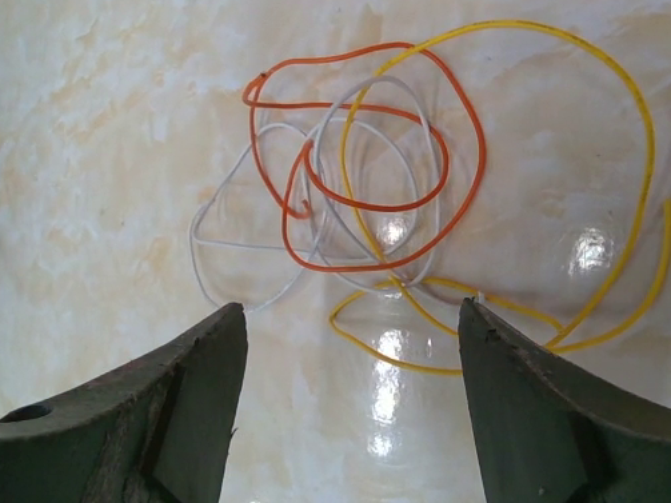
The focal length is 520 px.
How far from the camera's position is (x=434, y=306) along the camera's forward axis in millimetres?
184

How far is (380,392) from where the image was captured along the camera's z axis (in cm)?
19.9

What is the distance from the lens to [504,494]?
0.103 meters

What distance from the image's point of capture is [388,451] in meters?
0.197

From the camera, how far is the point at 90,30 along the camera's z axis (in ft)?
1.079

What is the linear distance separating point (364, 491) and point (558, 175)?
138mm

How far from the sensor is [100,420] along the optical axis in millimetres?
71

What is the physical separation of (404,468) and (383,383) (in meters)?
0.032

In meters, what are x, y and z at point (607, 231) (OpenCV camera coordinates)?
(0.080, -0.006, 0.149)

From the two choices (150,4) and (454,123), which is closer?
(454,123)

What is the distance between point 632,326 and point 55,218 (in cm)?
34.6

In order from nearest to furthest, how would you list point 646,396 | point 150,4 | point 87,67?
point 646,396 → point 150,4 → point 87,67

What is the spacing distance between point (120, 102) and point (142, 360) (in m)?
0.247

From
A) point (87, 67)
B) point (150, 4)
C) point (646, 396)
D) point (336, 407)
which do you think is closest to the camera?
point (646, 396)

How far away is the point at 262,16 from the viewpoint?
237mm

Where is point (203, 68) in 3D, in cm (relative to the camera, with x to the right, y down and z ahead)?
(-6.5, -9.1, 26.2)

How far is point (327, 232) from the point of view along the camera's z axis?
214mm

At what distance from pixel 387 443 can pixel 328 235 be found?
8.4 cm

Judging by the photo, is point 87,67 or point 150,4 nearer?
point 150,4

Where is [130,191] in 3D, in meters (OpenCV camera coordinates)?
(-0.116, -0.034, 0.302)

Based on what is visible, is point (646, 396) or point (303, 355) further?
point (303, 355)

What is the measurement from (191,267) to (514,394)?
0.202 meters

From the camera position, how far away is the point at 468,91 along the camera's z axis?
17.6 centimetres
